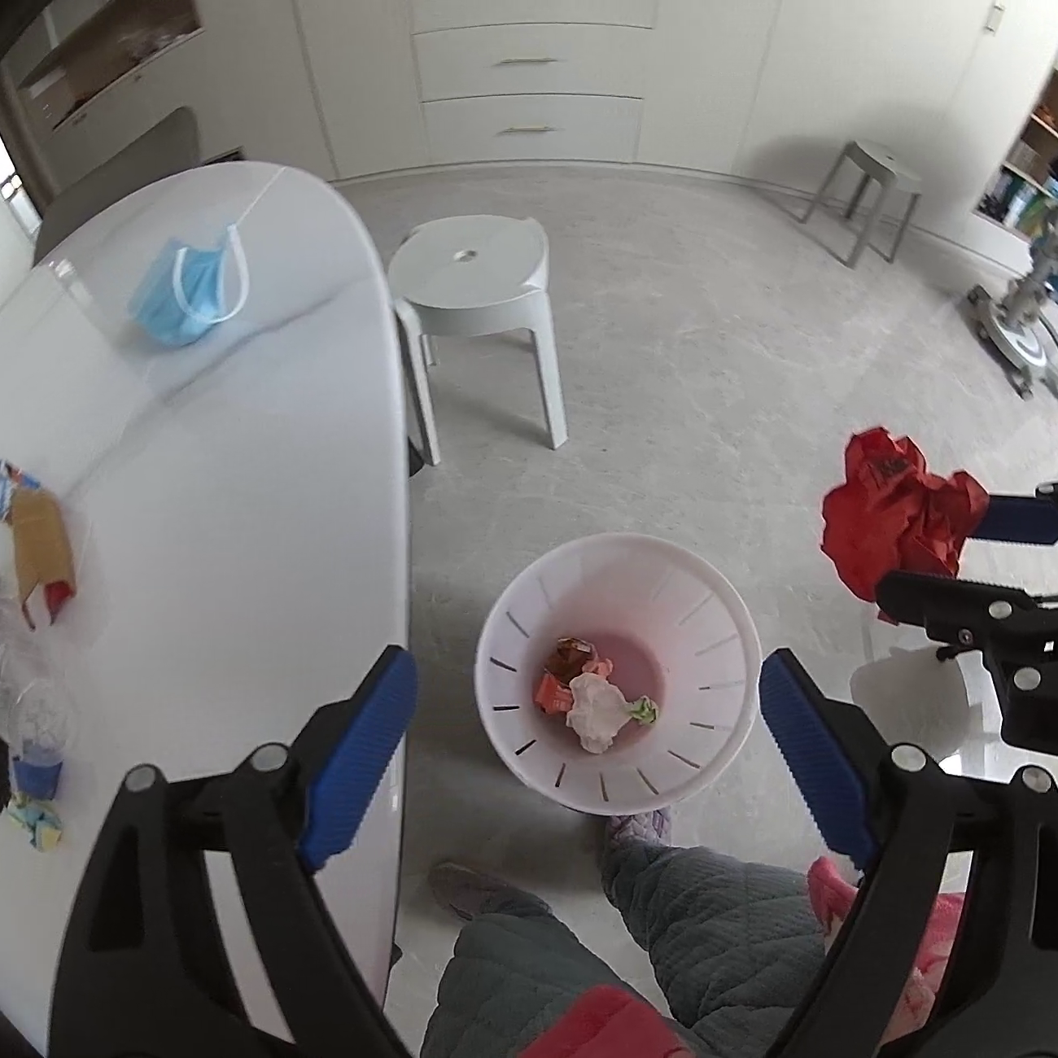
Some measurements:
Operator: the white tissue how wide
Measure in centimeters. Tell me briefly.
Robot: The breadth of the white tissue is about 7.8 cm.
Operator: closer to camera: the white stool near (463, 277) or the blue face mask near (182, 310)? Answer in a sentence.
Robot: When the white stool near (463, 277) and the blue face mask near (182, 310) are compared by distance to the camera, the closer is the blue face mask.
